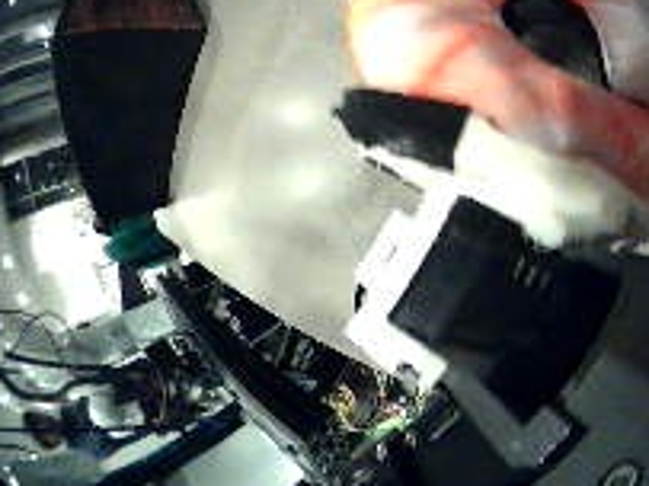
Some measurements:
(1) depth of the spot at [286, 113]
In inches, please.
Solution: Maybe 5.0 in.
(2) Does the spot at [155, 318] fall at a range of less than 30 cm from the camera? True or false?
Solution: False
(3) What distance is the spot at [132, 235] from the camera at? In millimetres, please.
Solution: It's roughly 1806 mm from the lens.
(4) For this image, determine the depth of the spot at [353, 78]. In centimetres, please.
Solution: The spot at [353, 78] sits about 9.1 cm away.
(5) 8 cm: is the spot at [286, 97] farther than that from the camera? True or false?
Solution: True
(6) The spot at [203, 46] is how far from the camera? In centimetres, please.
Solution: Maybe 16.8 cm.
